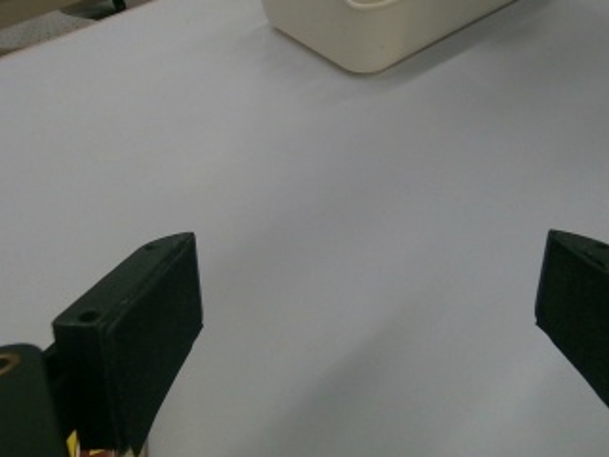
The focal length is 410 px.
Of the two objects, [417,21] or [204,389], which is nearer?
[204,389]

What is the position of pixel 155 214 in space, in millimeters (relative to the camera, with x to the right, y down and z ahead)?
(-78, -7, 220)

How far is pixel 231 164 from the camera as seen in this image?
23.7 cm

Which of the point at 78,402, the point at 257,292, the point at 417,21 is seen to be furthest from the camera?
the point at 417,21

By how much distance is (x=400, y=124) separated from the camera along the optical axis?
23.9 centimetres

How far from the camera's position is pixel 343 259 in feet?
0.608

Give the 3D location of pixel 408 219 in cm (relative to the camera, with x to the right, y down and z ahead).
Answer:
(5.0, -0.4, 19.5)

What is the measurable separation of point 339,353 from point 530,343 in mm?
72

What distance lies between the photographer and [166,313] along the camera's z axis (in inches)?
3.17

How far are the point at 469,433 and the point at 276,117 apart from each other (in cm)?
19.9

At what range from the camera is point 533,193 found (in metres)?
0.194

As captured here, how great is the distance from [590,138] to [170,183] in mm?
230

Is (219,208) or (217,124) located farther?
(217,124)

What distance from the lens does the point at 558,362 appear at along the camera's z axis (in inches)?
5.68

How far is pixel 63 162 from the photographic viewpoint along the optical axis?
0.258m

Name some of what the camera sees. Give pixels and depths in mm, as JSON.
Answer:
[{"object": "tub", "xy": [379, 33], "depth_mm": 246}]

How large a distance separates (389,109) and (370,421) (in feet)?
0.585

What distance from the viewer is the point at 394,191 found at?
0.207 m
